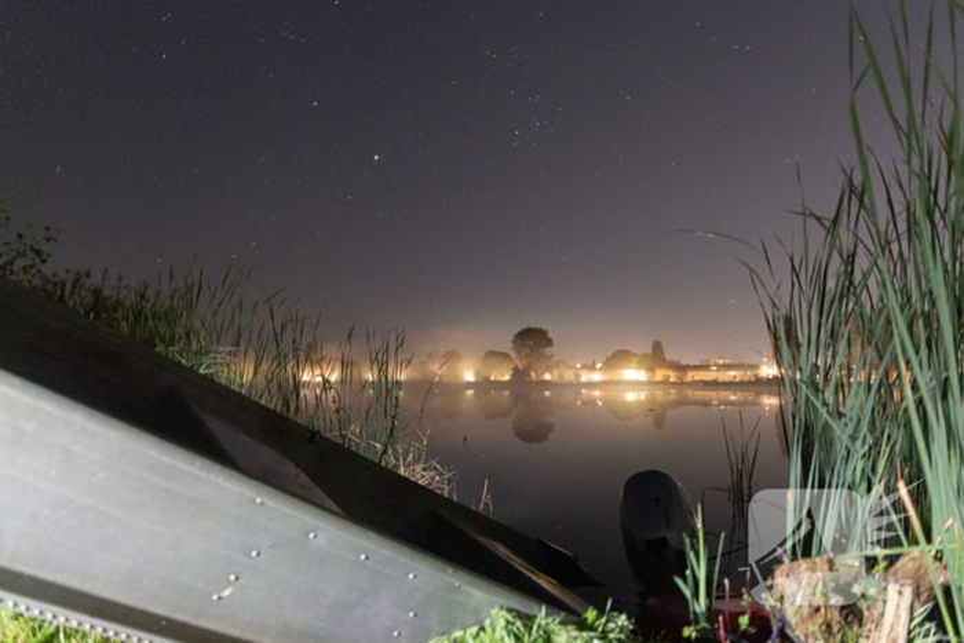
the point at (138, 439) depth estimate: 1.15 m
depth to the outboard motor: 2.49 m
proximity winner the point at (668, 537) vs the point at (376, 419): The point at (668, 537)
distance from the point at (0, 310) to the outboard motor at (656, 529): 2.29 m
